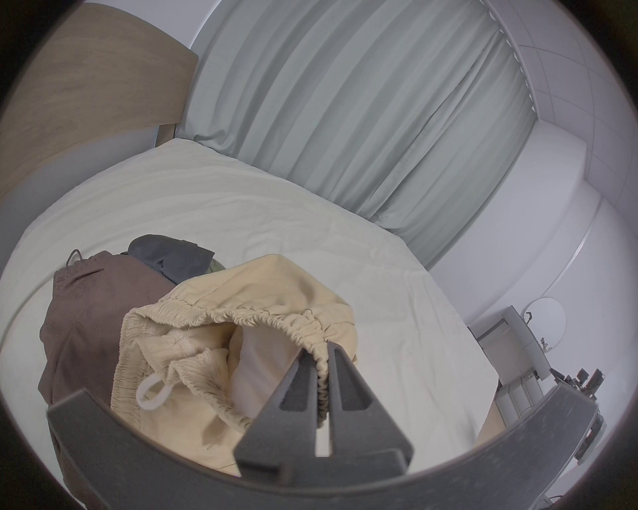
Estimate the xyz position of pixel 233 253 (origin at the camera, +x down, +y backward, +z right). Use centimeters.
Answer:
(-0.5, -37.0, -19.5)

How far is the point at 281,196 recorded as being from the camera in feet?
2.564

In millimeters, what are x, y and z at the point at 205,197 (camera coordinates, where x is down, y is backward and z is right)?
(-176, -452, -345)

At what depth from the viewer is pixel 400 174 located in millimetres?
1140

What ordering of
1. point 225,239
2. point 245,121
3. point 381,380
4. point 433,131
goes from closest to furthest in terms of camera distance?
point 381,380 → point 225,239 → point 245,121 → point 433,131

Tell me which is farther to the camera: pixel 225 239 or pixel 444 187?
pixel 444 187

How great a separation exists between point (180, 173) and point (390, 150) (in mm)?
1247

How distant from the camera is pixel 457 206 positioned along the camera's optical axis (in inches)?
57.01

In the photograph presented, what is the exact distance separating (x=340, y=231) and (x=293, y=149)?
1.999 feet

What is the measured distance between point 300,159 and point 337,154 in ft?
0.779

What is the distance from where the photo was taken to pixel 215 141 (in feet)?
2.581

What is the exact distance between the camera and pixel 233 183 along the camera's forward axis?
618mm

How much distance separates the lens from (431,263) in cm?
193.2

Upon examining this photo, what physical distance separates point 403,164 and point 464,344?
1217 mm

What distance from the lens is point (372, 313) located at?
0.476 meters

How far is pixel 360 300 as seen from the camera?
1.617 feet

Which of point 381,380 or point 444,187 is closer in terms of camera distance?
point 381,380

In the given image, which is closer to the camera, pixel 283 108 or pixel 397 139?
pixel 283 108

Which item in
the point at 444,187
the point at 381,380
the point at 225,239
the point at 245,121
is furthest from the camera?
the point at 444,187

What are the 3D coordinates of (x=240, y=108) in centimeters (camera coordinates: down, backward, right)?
(-81.1, -71.3, -43.0)

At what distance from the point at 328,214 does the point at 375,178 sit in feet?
1.873

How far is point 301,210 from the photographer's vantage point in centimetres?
77.5

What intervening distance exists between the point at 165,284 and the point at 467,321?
248.4cm
